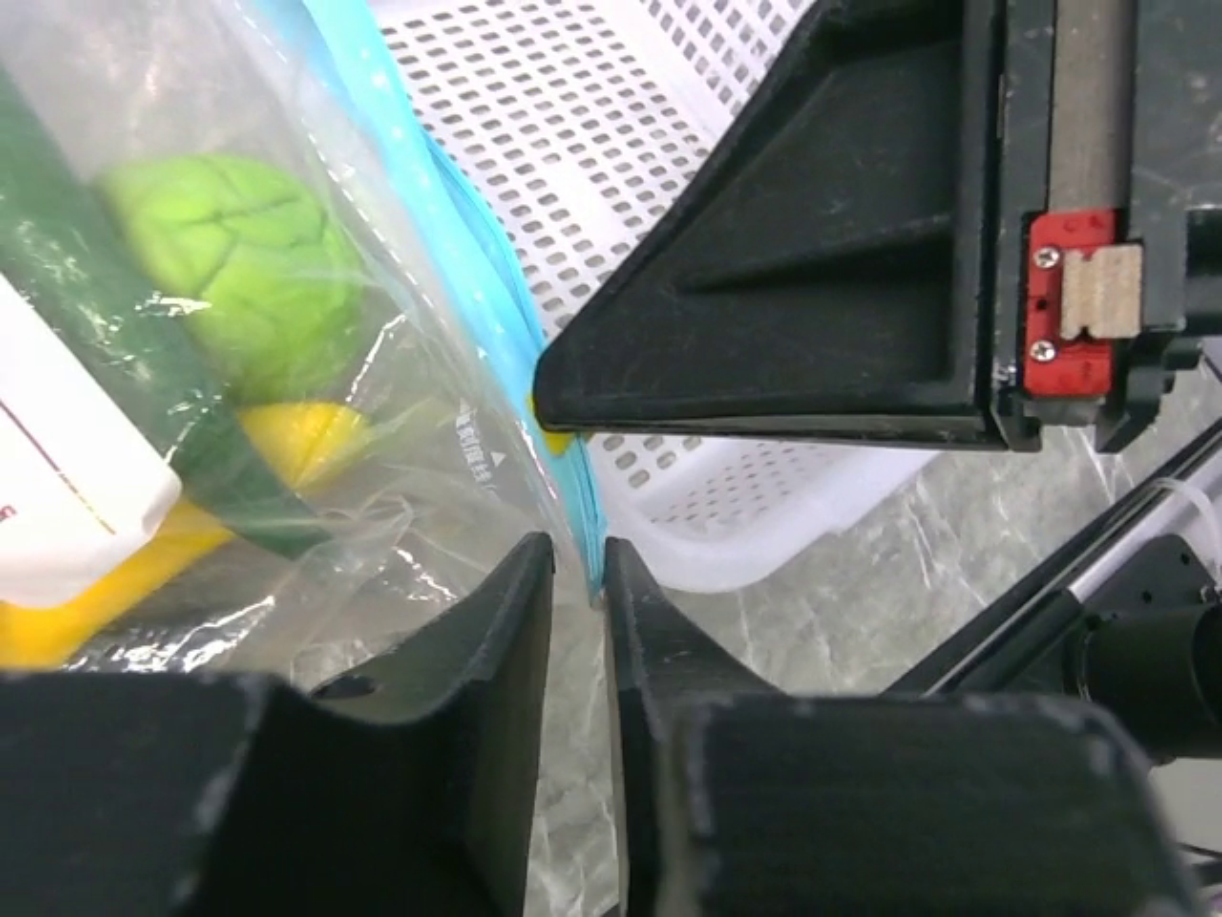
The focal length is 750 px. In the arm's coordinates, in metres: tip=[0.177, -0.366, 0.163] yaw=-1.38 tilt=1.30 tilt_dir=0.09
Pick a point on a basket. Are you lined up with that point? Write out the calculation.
Basket: pixel (579, 109)
Going straight down, the gripper lands at: (463, 656)
Gap right in the picture ≈ 0.033 m
Gap up in the picture ≈ 0.270 m
Picture right, in the arm's axes = (cos(yaw), sin(yaw)) = (cos(-1.38), sin(-1.38)) = (0.190, -0.982)
Picture up, in the arm's axes = (-sin(yaw), cos(yaw)) = (0.982, 0.190)
Move = gap right * picture right + gap up * picture up = 0.033 * (0.190, -0.982) + 0.270 * (0.982, 0.190) = (0.271, 0.019) m
Goal = tip + move = (0.177, -0.366) + (0.271, 0.019) = (0.448, -0.347) m
Distance to move = sqrt(0.271^2 + 0.019^2) = 0.272 m
Lined up (within 0.02 m)? 0.272 >= 0.02, so no
